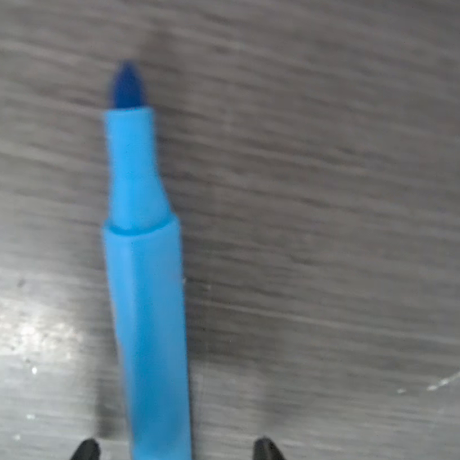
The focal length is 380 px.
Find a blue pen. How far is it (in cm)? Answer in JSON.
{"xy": [141, 232], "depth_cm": 7.1}
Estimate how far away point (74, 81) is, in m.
0.072
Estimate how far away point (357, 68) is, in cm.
7.2
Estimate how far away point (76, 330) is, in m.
0.091
